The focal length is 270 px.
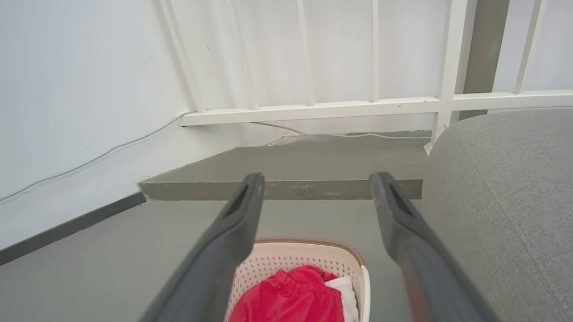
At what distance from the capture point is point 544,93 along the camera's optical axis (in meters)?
0.677

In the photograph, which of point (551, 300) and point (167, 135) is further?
point (167, 135)

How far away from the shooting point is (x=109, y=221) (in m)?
0.950

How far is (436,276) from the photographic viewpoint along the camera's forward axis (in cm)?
6.4

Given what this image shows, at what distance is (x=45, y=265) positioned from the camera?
81.2cm

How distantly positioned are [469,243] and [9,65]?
3.494ft

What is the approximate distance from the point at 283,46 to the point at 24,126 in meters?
0.816

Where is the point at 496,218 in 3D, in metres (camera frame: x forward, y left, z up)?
(0.292, -0.242, -0.067)

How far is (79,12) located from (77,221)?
630mm

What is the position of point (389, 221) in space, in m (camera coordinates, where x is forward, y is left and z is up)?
(0.085, -0.033, -0.020)

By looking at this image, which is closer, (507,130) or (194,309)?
(194,309)

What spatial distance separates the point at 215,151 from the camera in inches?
42.80

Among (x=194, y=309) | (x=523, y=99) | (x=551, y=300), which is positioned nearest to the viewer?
(x=194, y=309)

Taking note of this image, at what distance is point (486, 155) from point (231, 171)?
753 millimetres

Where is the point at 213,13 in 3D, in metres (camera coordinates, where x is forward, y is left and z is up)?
(0.898, 0.235, 0.483)

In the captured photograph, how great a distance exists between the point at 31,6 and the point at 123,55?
22.2 cm

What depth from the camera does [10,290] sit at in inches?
29.36

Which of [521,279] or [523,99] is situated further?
[523,99]

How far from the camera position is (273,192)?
0.870m

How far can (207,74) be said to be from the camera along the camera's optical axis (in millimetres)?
964

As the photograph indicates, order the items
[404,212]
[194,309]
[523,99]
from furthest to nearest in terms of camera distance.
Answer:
1. [523,99]
2. [404,212]
3. [194,309]

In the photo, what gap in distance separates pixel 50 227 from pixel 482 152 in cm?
117.8

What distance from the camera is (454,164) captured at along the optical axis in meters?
0.414
